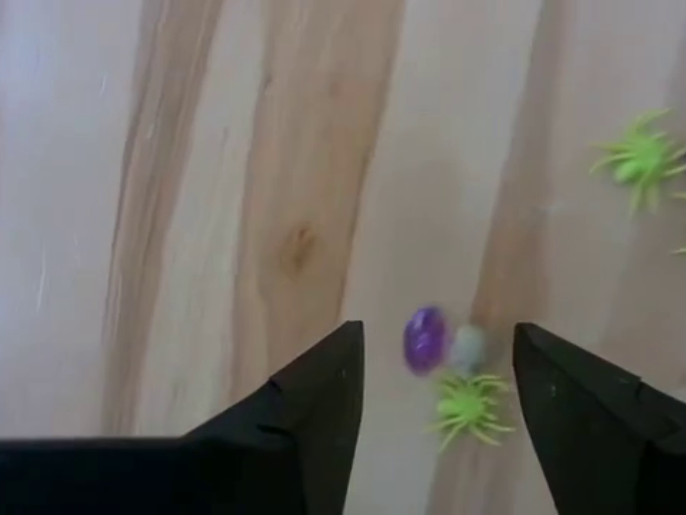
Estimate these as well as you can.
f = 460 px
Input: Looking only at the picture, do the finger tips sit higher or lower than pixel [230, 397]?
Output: Higher.
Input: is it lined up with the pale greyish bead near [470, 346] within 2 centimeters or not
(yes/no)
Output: No.
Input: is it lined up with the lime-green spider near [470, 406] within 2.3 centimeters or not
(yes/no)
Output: No.
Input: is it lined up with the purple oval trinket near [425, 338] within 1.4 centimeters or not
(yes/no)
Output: No.
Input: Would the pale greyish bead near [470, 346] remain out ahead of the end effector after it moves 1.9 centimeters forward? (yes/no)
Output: Yes.
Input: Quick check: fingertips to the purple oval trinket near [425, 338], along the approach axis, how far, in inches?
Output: 1.9 inches.
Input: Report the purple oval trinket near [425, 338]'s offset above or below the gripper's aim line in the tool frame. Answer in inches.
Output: 1.0 inches down.
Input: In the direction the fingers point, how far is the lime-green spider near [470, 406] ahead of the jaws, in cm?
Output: 4.3 centimeters.
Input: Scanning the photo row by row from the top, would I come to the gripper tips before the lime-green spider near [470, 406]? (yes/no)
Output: Yes.
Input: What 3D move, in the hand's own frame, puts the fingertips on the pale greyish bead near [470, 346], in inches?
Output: 0.6 inches right, then 1.1 inches down, then 1.9 inches forward.
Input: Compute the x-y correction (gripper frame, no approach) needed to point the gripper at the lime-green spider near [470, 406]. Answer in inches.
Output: 0.6 inches right, then 2.0 inches down.
